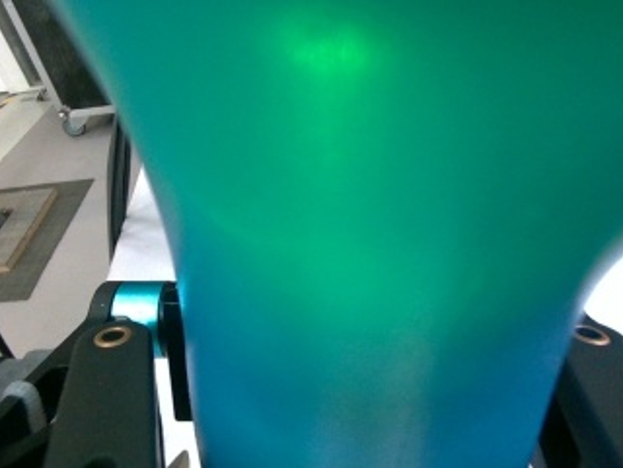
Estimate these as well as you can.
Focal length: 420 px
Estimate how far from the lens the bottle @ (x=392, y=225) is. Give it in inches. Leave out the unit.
1.8
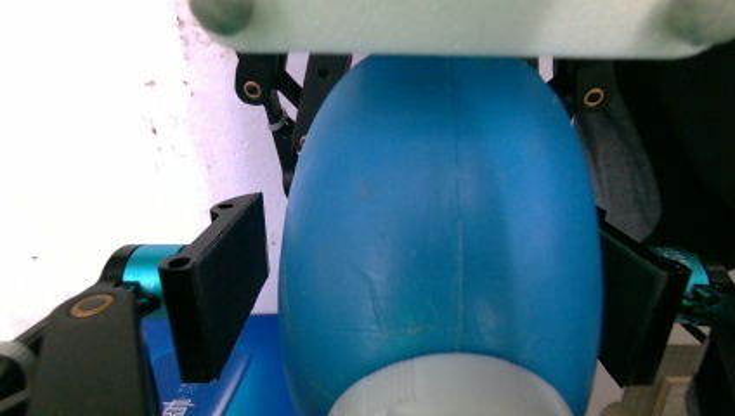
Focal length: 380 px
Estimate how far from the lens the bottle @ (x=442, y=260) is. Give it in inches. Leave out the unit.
2.1
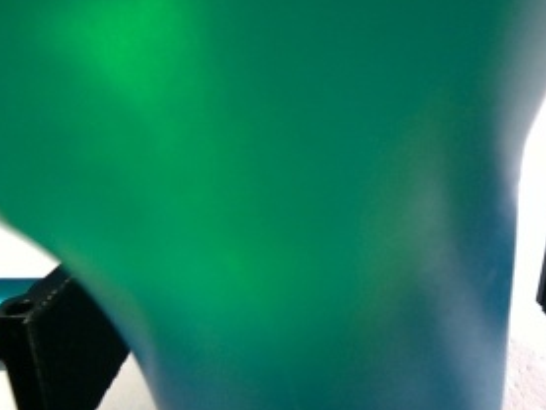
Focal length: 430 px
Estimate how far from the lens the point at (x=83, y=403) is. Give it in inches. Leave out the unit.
3.1
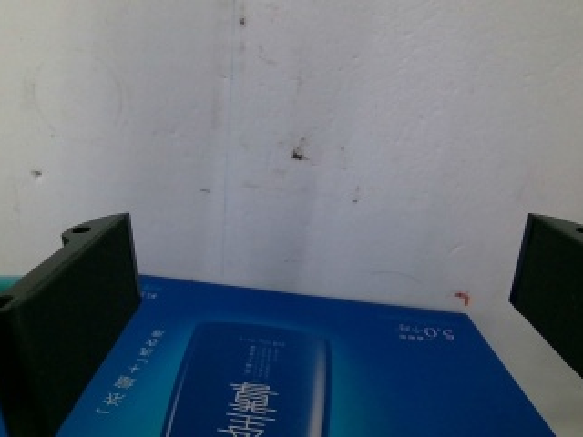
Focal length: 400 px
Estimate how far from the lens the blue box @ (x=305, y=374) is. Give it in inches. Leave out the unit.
6.8
